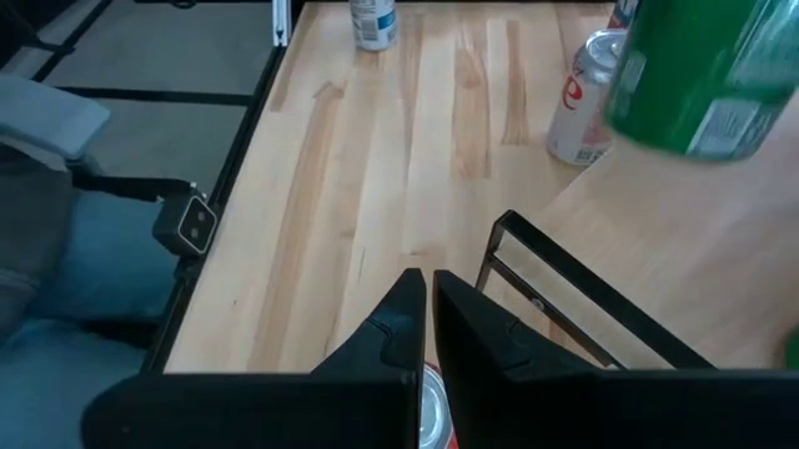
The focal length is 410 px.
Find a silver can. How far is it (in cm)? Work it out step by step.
Pixel: (578, 137)
Edge pixels: (577, 163), (593, 34)
Apparent size = sqrt((593 - 577)^2 + (163 - 34)^2) = 130 px
True size ≈ 12.1 cm
Distance = focal length * true size / apparent size = 410 * 12.1 / 130 = 38.2 cm
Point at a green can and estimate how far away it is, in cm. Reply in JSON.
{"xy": [705, 80], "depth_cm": 14.8}
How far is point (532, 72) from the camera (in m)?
0.506
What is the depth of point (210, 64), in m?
1.911
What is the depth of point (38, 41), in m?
2.100
